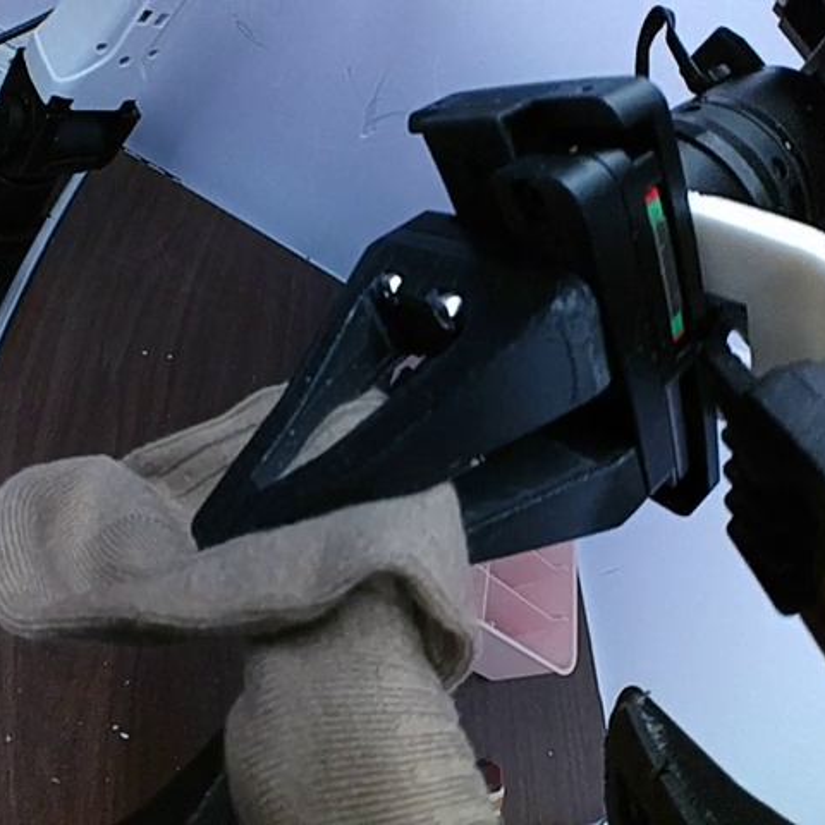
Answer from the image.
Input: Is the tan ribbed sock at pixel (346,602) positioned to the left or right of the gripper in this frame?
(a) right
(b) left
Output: (b)
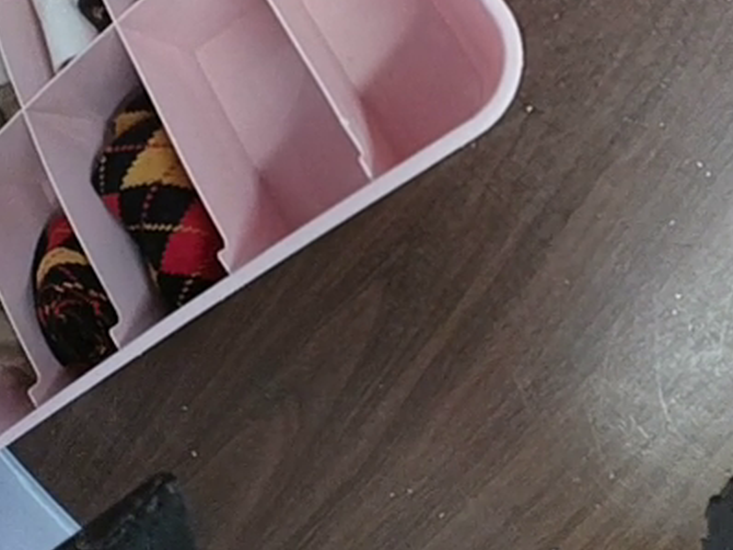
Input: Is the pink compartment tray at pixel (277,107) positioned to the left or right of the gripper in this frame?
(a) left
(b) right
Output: (a)
